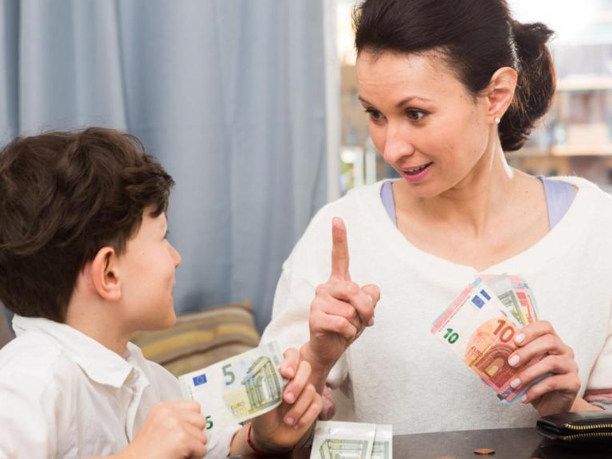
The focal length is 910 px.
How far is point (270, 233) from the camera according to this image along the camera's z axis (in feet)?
9.56

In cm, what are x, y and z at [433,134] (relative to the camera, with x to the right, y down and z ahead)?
(23, -17, 163)

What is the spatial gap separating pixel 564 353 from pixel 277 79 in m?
1.67

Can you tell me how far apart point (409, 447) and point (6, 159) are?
691 millimetres

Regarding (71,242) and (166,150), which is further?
(166,150)

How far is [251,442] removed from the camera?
1.38m

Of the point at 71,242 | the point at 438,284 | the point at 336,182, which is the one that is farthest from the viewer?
the point at 336,182

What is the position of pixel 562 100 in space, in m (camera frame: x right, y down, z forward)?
(0.90, -0.46, 3.22)

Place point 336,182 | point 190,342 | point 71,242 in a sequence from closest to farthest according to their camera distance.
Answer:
point 71,242, point 190,342, point 336,182

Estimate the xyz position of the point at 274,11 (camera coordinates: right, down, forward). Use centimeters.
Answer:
(-10, -69, 290)

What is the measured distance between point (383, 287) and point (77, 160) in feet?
2.32

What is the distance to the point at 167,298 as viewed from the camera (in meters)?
1.34

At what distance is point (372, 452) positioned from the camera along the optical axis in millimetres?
1198

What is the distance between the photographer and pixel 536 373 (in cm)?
145

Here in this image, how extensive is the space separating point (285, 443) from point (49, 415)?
1.17 ft

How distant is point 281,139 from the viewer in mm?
2919

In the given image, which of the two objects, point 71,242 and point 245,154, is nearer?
point 71,242

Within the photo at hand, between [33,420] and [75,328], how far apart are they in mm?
209

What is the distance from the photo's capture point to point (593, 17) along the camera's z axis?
314 centimetres

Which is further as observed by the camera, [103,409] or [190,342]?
[190,342]

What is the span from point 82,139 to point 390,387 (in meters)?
0.78

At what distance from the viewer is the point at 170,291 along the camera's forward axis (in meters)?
1.35

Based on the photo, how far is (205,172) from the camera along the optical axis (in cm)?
284
